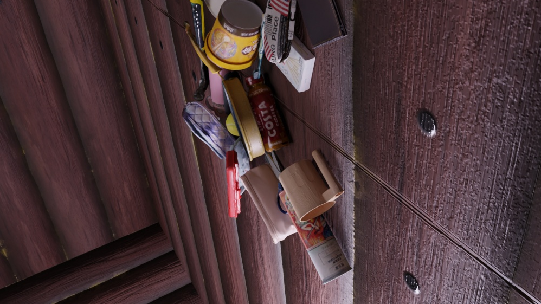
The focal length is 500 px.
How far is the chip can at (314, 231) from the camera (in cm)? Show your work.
Opposite edges: (282, 190), (330, 281)
Physical size across the line of sight ≈ 22.5 cm
Size in the image = sqrt((330 - 282)^2 + (281 - 190)^2) = 103 px
Depth = focal length * physical size / size in the image = 500 * 22.5 / 103 = 109.2 cm
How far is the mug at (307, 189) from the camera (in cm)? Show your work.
Opposite edges: (295, 162), (325, 212)
Physical size across the line of sight ≈ 11.9 cm
Size in the image = sqrt((325 - 295)^2 + (212 - 162)^2) = 58 px
Depth = focal length * physical size / size in the image = 500 * 11.9 / 58 = 102.6 cm
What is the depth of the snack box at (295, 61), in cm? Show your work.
Opposite edges: (295, 37), (302, 92)
Physical size across the line of sight ≈ 10.8 cm
Size in the image = sqrt((302 - 295)^2 + (92 - 37)^2) = 55 px
Depth = focal length * physical size / size in the image = 500 * 10.8 / 55 = 98.2 cm
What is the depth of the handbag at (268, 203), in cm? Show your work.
Opposite edges: (253, 168), (288, 236)
Physical size across the line of sight ≈ 20.3 cm
Size in the image = sqrt((288 - 253)^2 + (236 - 168)^2) = 76 px
Depth = focal length * physical size / size in the image = 500 * 20.3 / 76 = 133.6 cm
